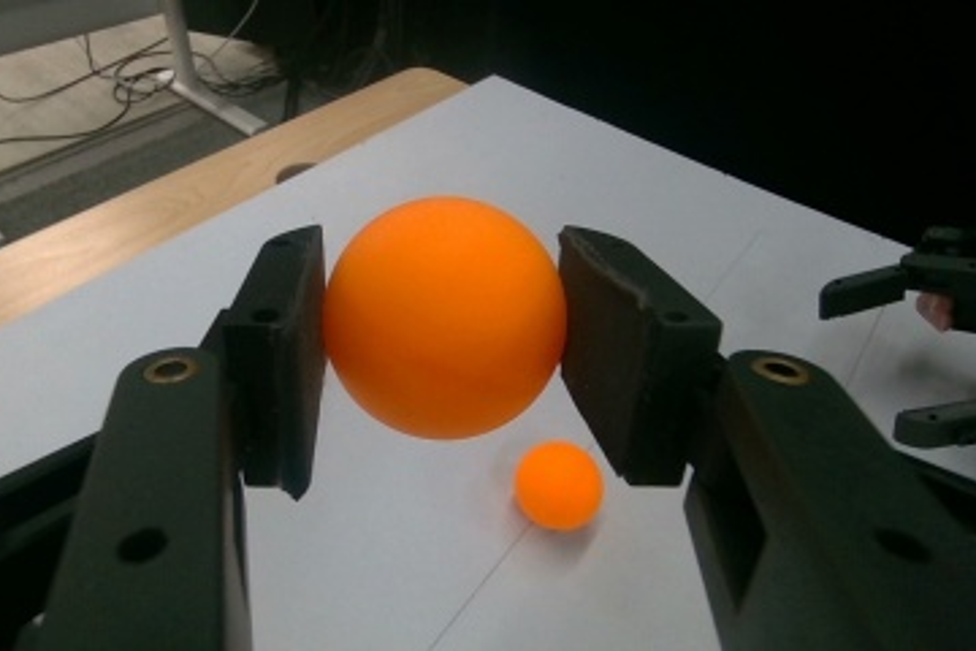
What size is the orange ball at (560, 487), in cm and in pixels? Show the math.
Physical size ≈ 3.8 cm
Edges: (527, 454), (590, 517)
Apparent size = √((590 - 527)² + (517 - 454)²) = 89 px
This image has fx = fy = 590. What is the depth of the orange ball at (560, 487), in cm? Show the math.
Distance from the camera = focal length · physical size / apparent size = 590 · 3.8 / 89 = 25.2 cm
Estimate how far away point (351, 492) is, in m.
0.29
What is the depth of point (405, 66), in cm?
161.2
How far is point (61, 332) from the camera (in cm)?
34.7
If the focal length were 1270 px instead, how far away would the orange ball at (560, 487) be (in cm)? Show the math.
Distance from the camera = focal length · physical size / apparent size = 1270 · 3.8 / 89 = 54.2 cm
